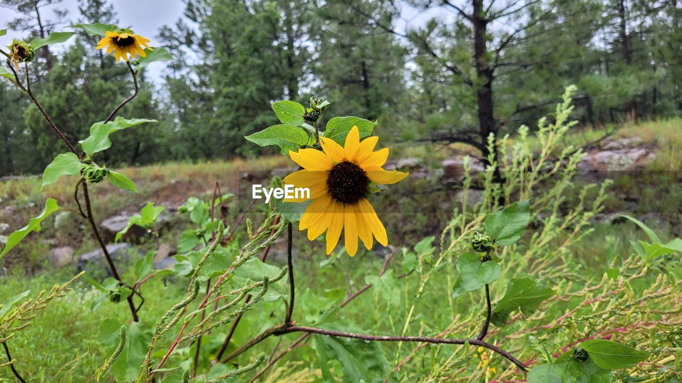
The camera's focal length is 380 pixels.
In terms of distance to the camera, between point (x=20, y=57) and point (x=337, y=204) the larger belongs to point (x=20, y=57).
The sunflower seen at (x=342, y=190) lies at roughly 27 cm from the camera.
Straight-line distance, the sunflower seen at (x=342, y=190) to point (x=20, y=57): 37 cm.
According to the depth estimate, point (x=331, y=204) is 27 cm from the camera.
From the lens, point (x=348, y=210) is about 27 cm away.
